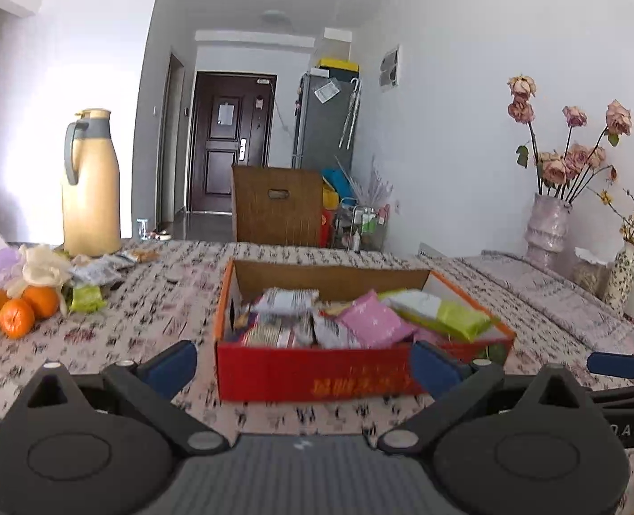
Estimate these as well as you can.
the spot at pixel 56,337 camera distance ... 31.8 cm
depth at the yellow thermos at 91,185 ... 55.0 cm
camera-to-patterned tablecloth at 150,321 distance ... 40.5 cm
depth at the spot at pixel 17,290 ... 31.3 cm
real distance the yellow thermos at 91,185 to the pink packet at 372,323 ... 58.7 cm
